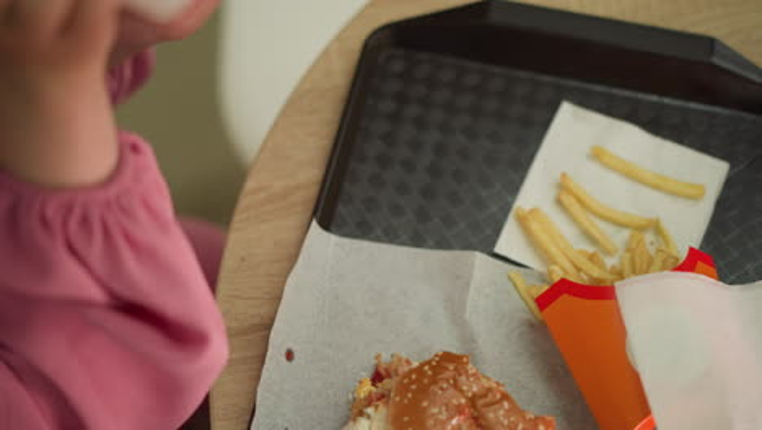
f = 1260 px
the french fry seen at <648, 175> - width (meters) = 0.01
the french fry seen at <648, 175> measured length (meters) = 0.08
